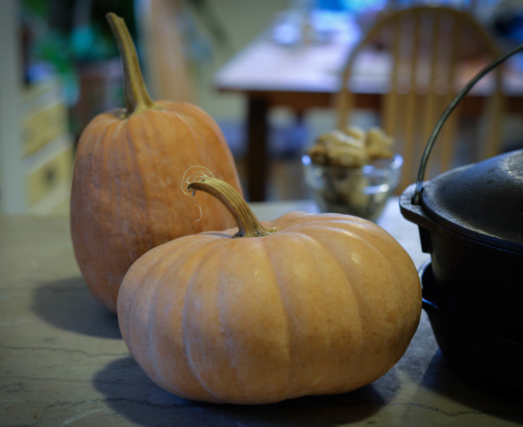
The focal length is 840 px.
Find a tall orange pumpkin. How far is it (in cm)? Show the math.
Location: (139, 178)
Edges: (104, 304), (123, 21)
Size in the image = √((123 - 104)² + (304 - 21)²) = 284 px
Actual size ≈ 30.9 cm
Distance from the camera = focal length · actual size / size in the image = 840 · 30.9 / 284 = 91.4 cm
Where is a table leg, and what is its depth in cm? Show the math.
Location: (257, 149)
Edges: (256, 201), (257, 97)
Size in the image = √((257 - 256)² + (201 - 97)²) = 104 px
Actual size ≈ 27.2 cm
Distance from the camera = focal length · actual size / size in the image = 840 · 27.2 / 104 = 219.7 cm
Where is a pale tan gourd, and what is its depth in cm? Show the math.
Location: (270, 306)
Edges: (120, 318), (419, 293)
Size in the image = √((419 - 120)² + (318 - 293)²) = 300 px
Actual size ≈ 27.5 cm
Distance from the camera = focal length · actual size / size in the image = 840 · 27.5 / 300 = 77.0 cm
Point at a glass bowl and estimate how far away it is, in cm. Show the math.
Location: (353, 186)
Edges: (308, 187), (398, 183)
Size in the image = √((398 - 308)² + (187 - 183)²) = 90 px
Actual size ≈ 12.6 cm
Distance from the camera = focal length · actual size / size in the image = 840 · 12.6 / 90 = 117.6 cm
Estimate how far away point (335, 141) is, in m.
1.191
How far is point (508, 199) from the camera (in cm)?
78.5
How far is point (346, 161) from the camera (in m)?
1.154
